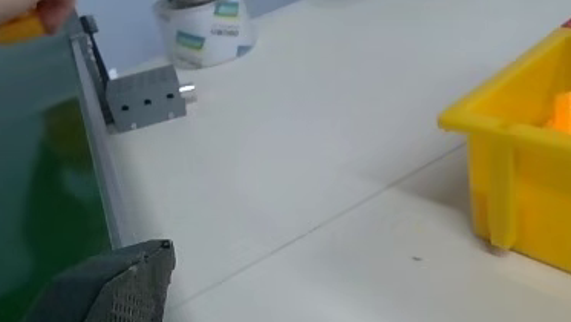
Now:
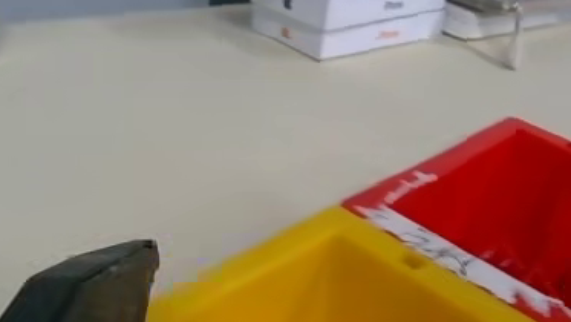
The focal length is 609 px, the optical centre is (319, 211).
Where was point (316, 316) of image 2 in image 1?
[562, 88]
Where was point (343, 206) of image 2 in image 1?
[563, 26]
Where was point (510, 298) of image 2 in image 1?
out of view
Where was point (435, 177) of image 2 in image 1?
out of view
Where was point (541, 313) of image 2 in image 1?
out of view
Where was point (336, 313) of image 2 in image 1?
out of view
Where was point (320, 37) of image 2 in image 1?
out of view
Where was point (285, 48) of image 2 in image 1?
out of view
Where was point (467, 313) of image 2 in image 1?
out of view
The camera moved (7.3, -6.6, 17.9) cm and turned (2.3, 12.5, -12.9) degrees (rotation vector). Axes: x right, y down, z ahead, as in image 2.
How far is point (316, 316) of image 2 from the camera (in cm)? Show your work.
Same point in image 1: (562, 88)
Lens distortion: small
Without the rotation = (562, 88) rotated by (-2.3, -12.5, 12.9) degrees = (435, 159)
Parallax in y = 159 − 316 = -157 px
Pixels from centre = 159 − 211 = -52 px
Depth = (focal length × move down − pixels from centre × move ahead) ÷ parallax = (609 × (-6.6) − (-52) × 17.9) ÷ (-157) = (-4019.4 − (-930.8)) ÷ (-157) = -3088.6 ÷ (-157) = 19.7 cm
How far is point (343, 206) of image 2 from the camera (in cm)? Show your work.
Same point in image 1: (563, 26)
Lens distortion: small
Without the rotation = (563, 26) rotated by (-2.3, -12.5, 12.9) degrees = (448, 104)
Parallax in x = 448 − 343 = 105 px
Pixels from centre = 448 − 319 = 129 px
Depth = (focal length × move right − pixels from centre × move ahead) ÷ parallax = (609 × 7.3 − 129 × 17.9) ÷ 105 = (4445.7 − 2309.1) ÷ 105 = 2136.6 ÷ 105 = 20.3 cm
